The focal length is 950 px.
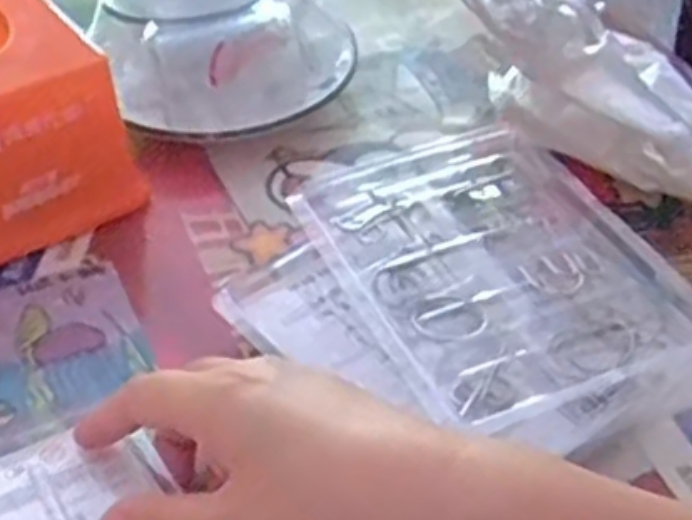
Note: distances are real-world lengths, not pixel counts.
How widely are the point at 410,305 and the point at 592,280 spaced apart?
0.257 feet

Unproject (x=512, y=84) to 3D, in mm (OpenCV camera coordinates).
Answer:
(87, -91, 519)

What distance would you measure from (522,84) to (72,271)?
0.820 feet

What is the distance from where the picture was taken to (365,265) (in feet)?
1.41

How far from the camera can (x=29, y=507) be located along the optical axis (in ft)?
1.11

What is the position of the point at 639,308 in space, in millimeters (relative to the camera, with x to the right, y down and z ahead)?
(121, 21, 400)

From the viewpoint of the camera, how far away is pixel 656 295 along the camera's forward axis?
402 millimetres

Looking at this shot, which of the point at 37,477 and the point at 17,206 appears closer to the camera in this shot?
the point at 37,477

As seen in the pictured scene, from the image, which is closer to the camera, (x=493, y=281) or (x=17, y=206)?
(x=493, y=281)

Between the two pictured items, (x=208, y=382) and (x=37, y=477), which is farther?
(x=37, y=477)

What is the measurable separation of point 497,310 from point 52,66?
0.768 feet

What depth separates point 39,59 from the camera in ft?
1.48

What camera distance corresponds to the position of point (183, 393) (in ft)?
1.02

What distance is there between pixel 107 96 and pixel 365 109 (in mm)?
166

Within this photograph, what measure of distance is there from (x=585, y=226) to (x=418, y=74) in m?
0.20

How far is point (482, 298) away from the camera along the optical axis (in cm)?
40.8

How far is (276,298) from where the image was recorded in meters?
0.44

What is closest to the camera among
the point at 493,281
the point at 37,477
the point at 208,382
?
the point at 208,382

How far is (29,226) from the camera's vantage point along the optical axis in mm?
465

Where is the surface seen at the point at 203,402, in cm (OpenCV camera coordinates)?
(-4.7, 4.6, 30.4)

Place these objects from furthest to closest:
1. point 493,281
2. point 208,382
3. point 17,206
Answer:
point 17,206
point 493,281
point 208,382

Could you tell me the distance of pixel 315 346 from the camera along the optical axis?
1.344 ft

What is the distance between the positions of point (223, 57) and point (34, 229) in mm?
133
